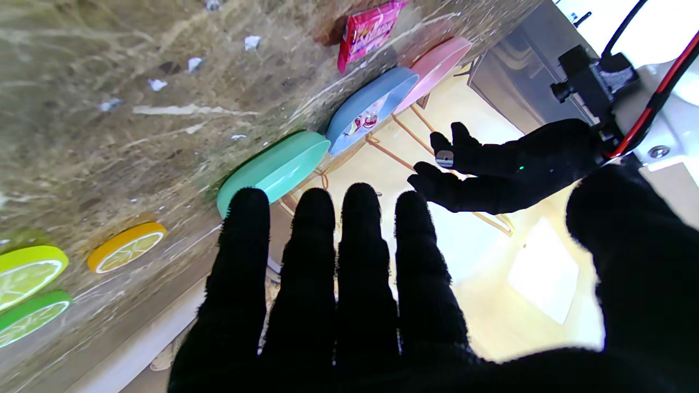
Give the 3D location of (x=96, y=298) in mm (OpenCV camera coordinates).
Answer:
(-246, 102, 285)

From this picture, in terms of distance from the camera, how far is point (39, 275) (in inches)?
6.19

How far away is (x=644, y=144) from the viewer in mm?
218

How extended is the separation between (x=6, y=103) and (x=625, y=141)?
33.6 cm

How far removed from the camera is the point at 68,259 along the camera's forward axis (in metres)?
0.19

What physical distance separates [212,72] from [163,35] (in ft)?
0.11

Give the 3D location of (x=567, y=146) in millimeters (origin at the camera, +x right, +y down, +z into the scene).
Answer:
(177, -38, 242)

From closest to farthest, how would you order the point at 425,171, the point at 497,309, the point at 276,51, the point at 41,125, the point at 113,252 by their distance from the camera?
1. the point at 41,125
2. the point at 276,51
3. the point at 113,252
4. the point at 425,171
5. the point at 497,309

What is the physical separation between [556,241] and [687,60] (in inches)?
31.46

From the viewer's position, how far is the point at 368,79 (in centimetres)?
30.3

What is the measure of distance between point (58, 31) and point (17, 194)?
7.8 cm

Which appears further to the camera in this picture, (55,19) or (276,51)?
(276,51)

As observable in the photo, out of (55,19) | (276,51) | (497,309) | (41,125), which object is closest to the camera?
(55,19)

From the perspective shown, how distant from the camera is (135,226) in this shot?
0.700 ft

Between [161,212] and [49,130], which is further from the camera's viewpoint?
[161,212]

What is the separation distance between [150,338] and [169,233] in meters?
0.28

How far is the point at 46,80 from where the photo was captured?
0.09 metres

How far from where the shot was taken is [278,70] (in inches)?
6.79

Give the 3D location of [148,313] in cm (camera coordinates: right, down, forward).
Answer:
(-31.1, 18.6, 45.4)

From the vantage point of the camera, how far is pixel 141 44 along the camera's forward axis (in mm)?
100

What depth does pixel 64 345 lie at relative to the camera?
0.35m

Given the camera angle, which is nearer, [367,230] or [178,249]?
[367,230]

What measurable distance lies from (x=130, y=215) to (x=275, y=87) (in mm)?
127
